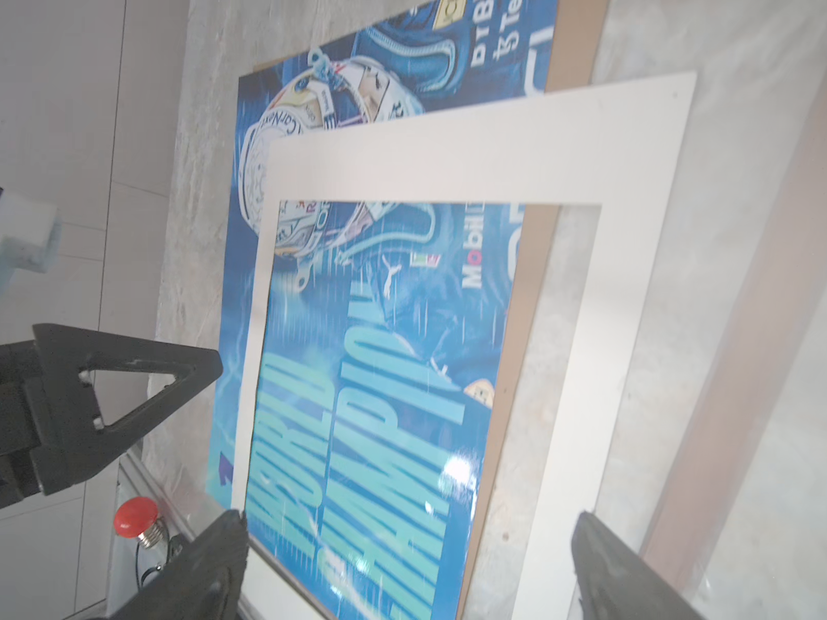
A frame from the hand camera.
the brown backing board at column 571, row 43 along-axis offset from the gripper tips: 149 millimetres
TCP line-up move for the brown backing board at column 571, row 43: right 80 millimetres, then up 130 millimetres
